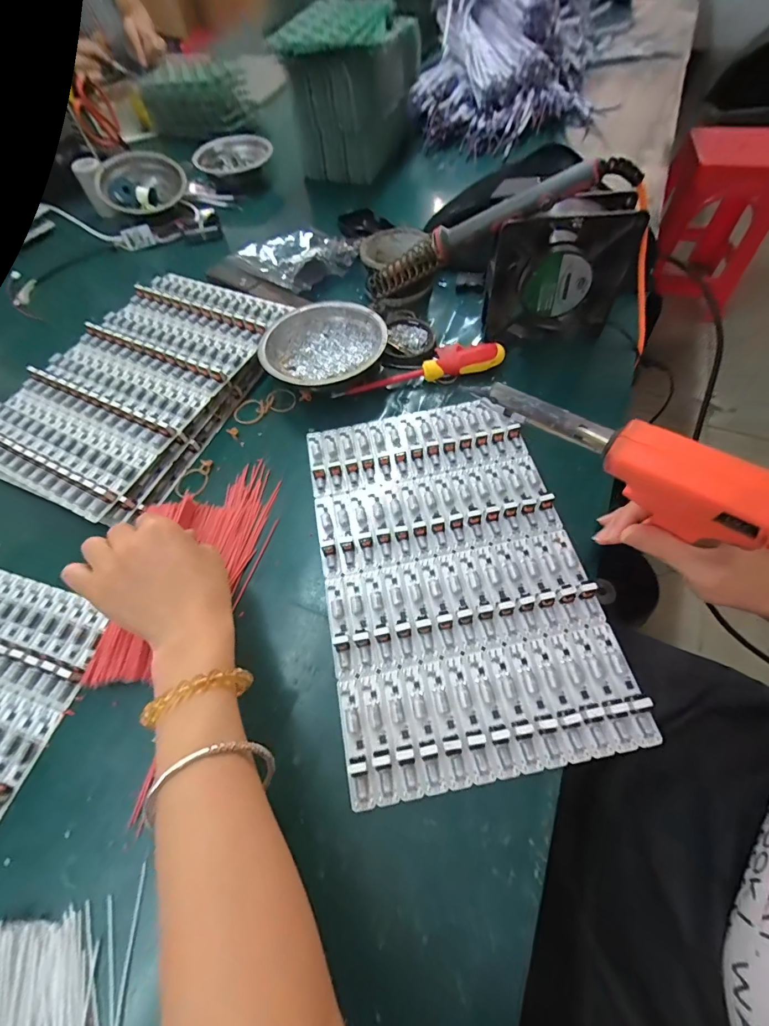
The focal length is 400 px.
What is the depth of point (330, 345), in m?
0.41
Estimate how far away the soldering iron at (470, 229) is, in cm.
38.8
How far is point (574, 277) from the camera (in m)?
0.39
